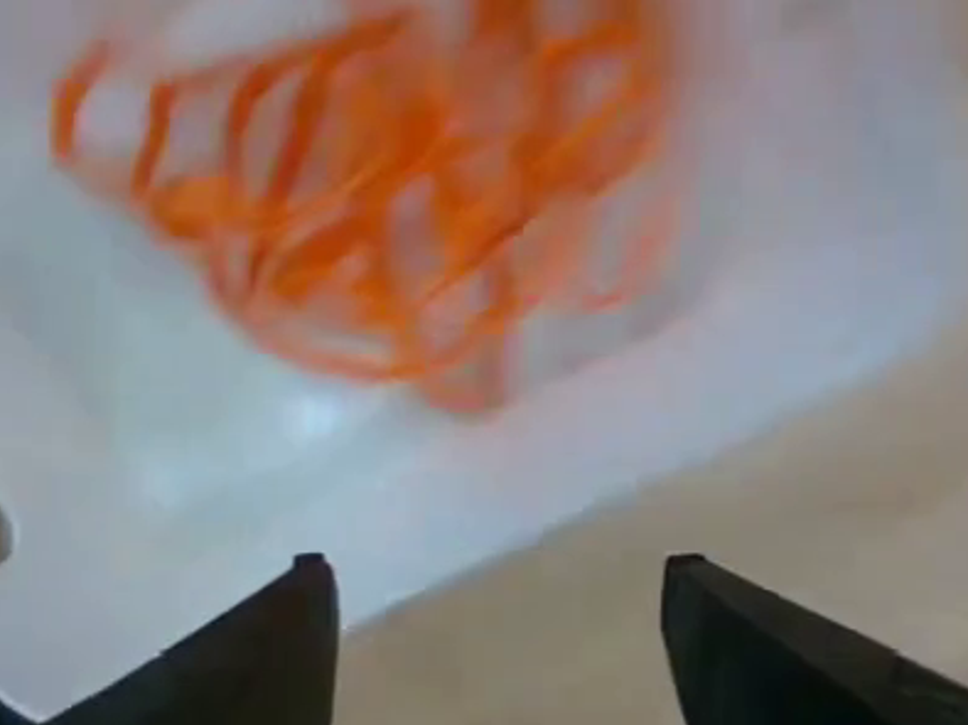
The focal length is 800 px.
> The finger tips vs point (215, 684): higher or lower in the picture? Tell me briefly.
In the picture, the finger tips appear higher than point (215, 684).
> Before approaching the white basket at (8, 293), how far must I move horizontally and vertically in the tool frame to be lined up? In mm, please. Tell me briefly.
Move 124 mm left and 22 mm up.
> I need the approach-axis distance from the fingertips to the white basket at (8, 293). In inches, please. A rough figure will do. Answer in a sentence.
Projected onto the approach axis, the distance from the fingertips to the white basket at (8, 293) comes to 5 in.
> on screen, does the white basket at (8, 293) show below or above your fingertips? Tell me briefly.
In the frame, the white basket at (8, 293) is above the fingertips.
